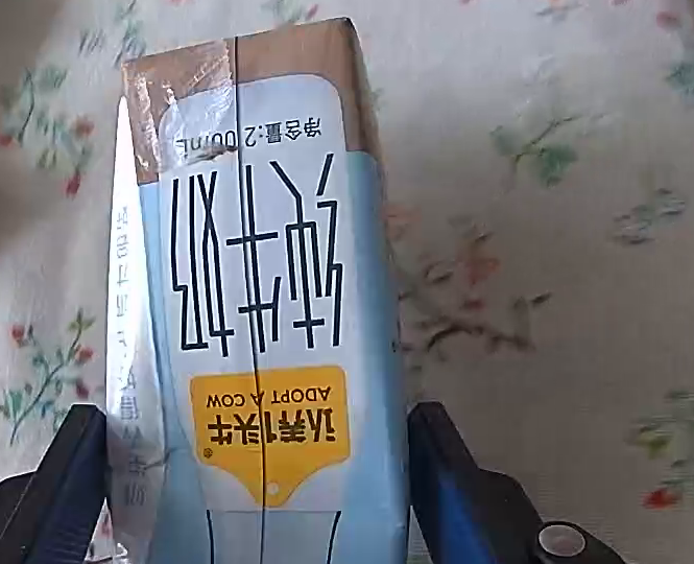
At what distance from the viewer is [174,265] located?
0.10 meters

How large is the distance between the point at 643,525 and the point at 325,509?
0.09 metres

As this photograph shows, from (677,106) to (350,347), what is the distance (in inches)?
5.17

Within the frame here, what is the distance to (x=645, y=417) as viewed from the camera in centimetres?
14.8

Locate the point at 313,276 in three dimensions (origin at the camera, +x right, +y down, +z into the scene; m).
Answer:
(-0.005, -0.001, 0.102)

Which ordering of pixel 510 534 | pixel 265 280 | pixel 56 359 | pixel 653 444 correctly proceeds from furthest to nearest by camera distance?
pixel 56 359 → pixel 653 444 → pixel 265 280 → pixel 510 534

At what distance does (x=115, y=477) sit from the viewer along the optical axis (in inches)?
4.03

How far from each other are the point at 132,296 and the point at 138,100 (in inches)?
1.45

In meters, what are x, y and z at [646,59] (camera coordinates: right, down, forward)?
(0.091, -0.064, 0.169)

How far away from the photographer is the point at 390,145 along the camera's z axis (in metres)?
0.17

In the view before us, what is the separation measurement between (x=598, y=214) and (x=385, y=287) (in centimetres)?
8.5

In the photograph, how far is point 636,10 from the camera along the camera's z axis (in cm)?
17.2

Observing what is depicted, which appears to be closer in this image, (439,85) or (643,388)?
(643,388)

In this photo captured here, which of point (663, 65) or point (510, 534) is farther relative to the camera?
point (663, 65)

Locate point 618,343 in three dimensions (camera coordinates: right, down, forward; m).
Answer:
(0.069, 0.016, 0.153)

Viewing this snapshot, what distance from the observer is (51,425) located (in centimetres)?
16.3

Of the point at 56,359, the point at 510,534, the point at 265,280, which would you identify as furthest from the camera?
the point at 56,359

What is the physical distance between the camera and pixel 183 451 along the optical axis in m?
0.10

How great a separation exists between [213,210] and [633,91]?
12.9cm

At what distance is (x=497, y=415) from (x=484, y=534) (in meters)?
0.07

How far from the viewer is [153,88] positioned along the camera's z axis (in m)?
0.11

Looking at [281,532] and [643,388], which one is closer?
[281,532]

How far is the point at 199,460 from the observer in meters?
0.10
